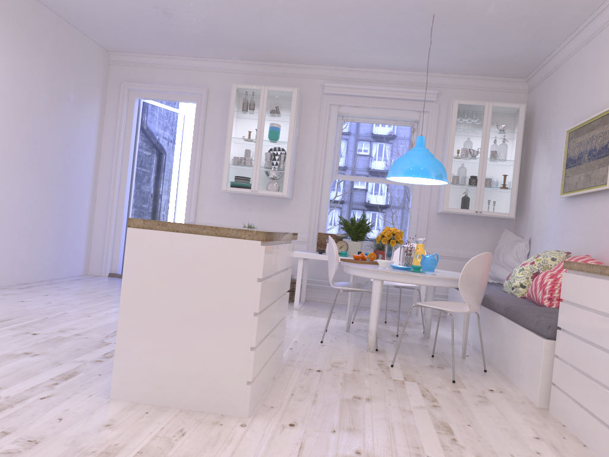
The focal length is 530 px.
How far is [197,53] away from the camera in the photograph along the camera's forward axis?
662cm

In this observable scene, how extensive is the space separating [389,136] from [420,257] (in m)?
2.53

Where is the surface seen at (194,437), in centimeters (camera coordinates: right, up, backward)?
(-44, -83, -211)

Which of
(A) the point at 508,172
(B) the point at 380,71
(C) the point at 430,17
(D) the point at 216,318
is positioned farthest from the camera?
(B) the point at 380,71

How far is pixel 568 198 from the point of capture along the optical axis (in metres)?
4.78

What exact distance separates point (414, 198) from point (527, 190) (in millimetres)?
1293

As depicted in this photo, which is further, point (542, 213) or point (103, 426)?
point (542, 213)

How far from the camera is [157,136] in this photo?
24.5ft

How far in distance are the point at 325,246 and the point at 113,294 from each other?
2419 mm

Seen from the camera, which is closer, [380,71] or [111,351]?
[111,351]

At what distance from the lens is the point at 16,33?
16.8ft

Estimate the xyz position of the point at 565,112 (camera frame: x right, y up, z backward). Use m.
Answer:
(2.52, 1.12, -5.09)

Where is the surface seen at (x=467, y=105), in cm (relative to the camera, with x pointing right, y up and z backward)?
(187, 142, -607)

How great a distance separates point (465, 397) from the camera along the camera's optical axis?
3046 mm

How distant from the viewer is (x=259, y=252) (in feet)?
7.80

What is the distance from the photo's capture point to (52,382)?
2.59 metres

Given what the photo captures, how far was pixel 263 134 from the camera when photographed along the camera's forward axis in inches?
249

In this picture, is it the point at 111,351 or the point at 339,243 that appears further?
the point at 339,243

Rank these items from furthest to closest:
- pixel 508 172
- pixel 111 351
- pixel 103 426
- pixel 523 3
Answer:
1. pixel 508 172
2. pixel 523 3
3. pixel 111 351
4. pixel 103 426

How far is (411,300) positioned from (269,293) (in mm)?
4177

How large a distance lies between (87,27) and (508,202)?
205 inches

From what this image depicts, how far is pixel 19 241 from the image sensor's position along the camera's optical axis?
5.48 metres

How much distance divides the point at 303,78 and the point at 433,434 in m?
5.17
